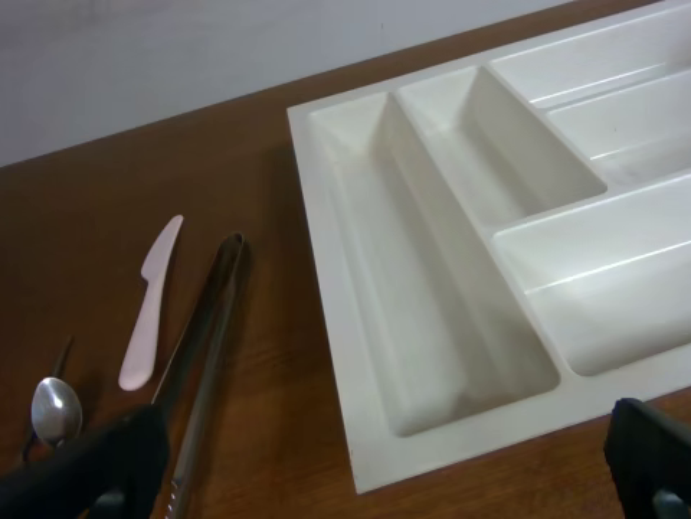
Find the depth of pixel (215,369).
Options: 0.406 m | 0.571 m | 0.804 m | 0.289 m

0.289 m

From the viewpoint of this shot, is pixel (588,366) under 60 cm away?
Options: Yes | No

Yes

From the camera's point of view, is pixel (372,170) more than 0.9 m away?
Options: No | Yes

No

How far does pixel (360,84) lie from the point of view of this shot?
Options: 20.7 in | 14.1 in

20.7 in

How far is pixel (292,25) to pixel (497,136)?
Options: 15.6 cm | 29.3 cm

29.3 cm

